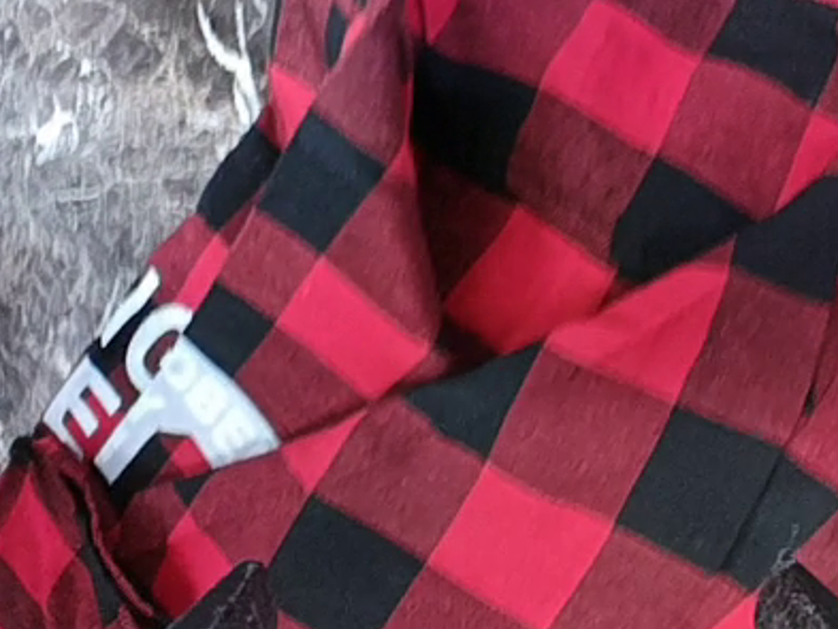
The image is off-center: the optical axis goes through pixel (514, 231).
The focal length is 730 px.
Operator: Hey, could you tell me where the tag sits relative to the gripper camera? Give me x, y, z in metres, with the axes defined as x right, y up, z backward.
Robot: -0.123, -0.056, -0.229
